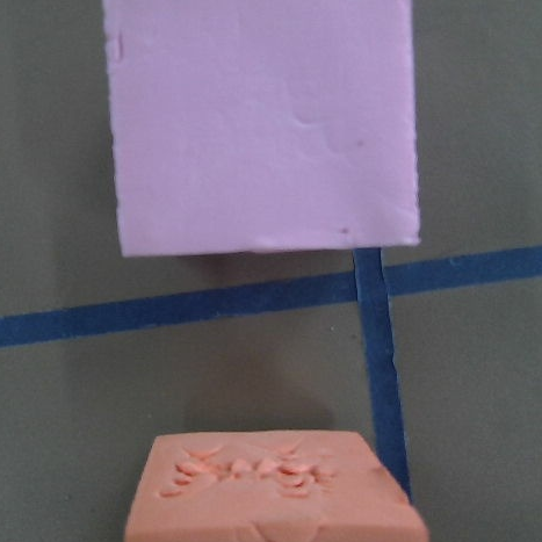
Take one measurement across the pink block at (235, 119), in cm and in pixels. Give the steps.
Real size ≈ 6.3 cm
Endpoints: (110, 124), (415, 114)
Size in pixels = √((415 - 110)² + (124 - 114)²) = 305 px
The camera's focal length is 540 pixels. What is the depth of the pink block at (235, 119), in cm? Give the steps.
Depth = focal length × real size / size in pixels = 540 × 6.3 / 305 = 11.2 cm
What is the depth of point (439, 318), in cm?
17.3
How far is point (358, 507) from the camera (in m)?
0.119
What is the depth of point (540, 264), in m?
0.171
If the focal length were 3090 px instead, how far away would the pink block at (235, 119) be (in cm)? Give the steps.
Depth = focal length × real size / size in pixels = 3090 × 6.3 / 305 = 63.8 cm
